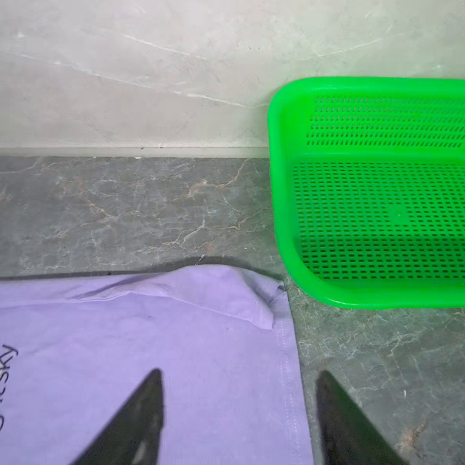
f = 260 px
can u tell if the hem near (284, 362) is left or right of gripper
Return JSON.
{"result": "right"}

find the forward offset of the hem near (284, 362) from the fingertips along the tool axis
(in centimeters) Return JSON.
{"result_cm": 13.2}

